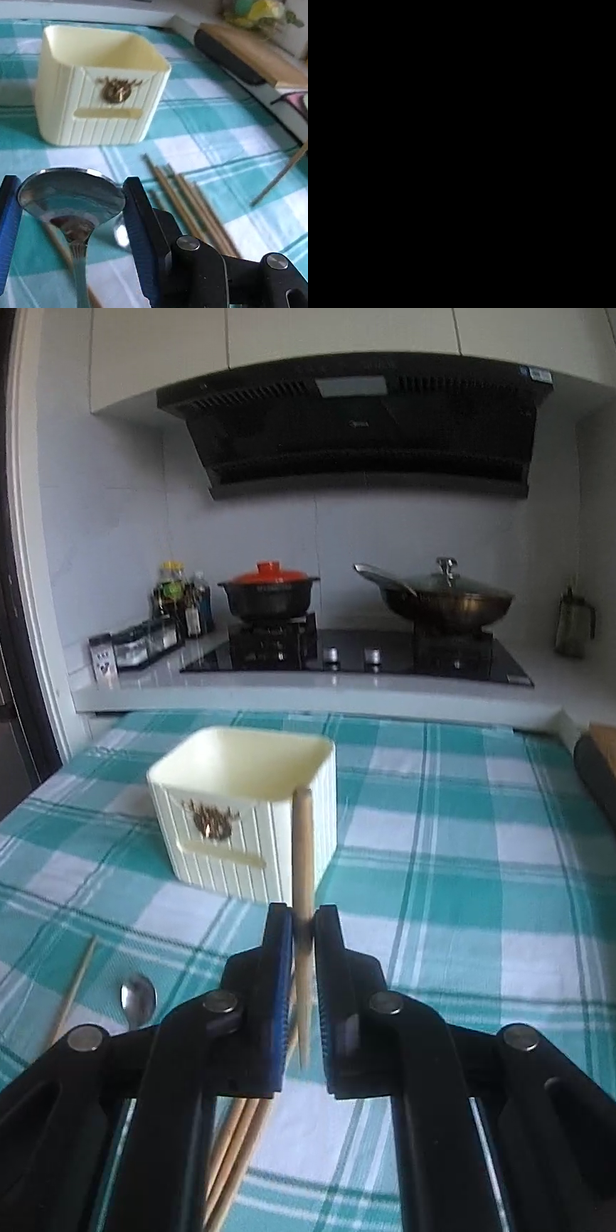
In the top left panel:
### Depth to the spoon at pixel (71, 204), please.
10.3 cm

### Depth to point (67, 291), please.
26.5 cm

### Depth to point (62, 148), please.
39.8 cm

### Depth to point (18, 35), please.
59.3 cm

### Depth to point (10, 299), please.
23.6 cm

